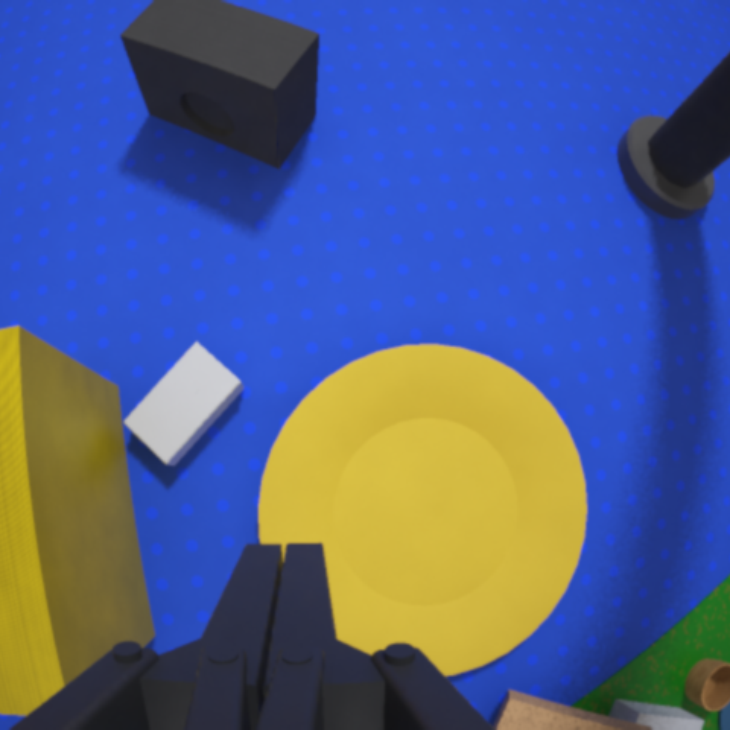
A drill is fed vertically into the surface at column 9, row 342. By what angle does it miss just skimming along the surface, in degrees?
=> 90 degrees
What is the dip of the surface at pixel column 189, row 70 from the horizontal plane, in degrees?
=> 90 degrees
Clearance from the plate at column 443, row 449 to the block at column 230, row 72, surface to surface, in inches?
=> 5.8 inches
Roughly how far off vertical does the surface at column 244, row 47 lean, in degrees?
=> 90 degrees
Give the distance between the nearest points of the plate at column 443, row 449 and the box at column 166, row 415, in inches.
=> 1.3 inches
